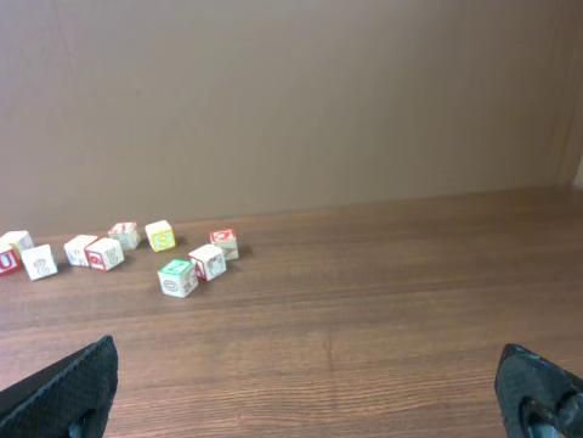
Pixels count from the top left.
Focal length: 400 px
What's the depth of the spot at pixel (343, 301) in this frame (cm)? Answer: It's about 41.2 cm away.
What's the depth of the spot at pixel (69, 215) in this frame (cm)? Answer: It's about 61.5 cm away.
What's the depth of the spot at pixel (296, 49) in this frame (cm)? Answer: It's about 53.2 cm away.
